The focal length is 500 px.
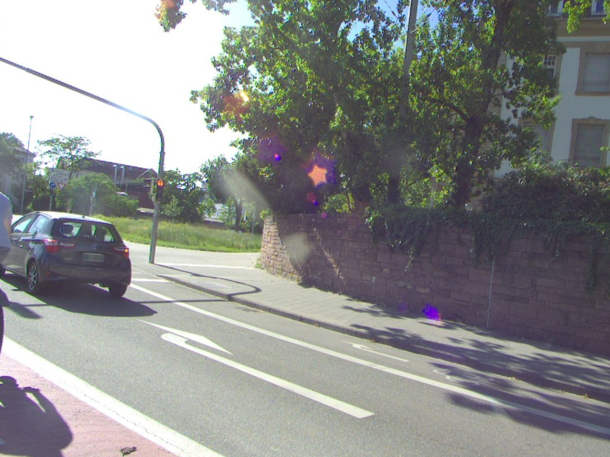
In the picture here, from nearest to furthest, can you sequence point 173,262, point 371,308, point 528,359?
1. point 528,359
2. point 371,308
3. point 173,262

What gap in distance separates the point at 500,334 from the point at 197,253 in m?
20.7

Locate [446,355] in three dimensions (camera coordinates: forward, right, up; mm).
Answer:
(8045, 2371, -2052)

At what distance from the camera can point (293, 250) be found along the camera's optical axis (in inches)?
726

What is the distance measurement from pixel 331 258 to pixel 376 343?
6.93 m

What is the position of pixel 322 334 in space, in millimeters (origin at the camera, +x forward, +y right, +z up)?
(9242, 341, -1912)

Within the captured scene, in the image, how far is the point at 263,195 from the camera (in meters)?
19.0

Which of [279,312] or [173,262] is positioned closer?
[279,312]

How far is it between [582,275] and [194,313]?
773cm

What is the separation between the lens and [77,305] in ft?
30.0

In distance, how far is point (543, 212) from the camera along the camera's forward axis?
10.4 m

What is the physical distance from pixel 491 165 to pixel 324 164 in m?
5.83

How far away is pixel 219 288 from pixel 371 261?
14.1 feet

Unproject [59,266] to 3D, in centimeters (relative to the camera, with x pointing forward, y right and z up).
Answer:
(935, -438, -67)

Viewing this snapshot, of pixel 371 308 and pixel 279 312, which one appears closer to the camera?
pixel 279 312

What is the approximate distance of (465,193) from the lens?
61.5 feet

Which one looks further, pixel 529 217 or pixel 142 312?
pixel 529 217

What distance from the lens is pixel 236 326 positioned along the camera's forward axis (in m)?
8.91

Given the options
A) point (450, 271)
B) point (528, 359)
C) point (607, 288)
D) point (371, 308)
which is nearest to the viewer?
point (528, 359)

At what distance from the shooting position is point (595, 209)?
984 centimetres

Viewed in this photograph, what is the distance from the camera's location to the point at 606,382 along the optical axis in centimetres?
698

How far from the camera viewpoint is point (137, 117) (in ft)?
62.1

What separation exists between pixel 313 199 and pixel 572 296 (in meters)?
11.7
